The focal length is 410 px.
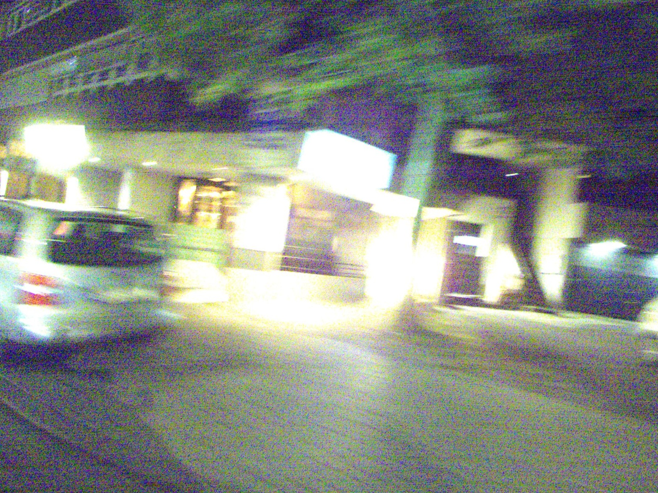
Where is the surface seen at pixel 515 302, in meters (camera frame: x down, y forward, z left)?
(1.91, 13.98, -6.58)

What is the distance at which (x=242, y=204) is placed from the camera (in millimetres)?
8391

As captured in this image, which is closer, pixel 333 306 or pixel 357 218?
pixel 333 306

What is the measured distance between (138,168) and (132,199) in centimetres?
85

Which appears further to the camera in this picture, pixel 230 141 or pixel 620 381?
pixel 230 141

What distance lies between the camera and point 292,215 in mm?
15040

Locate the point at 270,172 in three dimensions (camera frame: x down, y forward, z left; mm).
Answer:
(-872, 5031, 714)

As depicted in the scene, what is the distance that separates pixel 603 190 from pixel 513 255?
612 centimetres

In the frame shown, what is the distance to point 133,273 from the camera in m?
4.40

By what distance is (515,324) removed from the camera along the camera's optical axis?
10.7 metres

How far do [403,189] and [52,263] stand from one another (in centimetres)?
647

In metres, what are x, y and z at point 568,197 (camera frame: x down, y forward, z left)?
(-1.67, 13.99, -8.46)

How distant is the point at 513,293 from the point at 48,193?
18162 millimetres

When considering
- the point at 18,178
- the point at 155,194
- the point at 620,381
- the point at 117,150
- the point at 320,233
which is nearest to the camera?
the point at 620,381

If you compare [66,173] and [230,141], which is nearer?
[230,141]

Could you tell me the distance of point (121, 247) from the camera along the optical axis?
16.5 feet

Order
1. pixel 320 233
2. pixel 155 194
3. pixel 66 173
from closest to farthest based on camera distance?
pixel 155 194, pixel 320 233, pixel 66 173

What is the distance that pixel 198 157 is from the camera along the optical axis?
8.63 m

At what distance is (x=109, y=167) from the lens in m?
12.5

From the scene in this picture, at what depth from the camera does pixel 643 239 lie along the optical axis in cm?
1283

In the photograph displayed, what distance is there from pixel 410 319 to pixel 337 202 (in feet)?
23.3

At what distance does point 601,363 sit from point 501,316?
4.57 m

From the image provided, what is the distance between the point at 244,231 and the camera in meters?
8.31
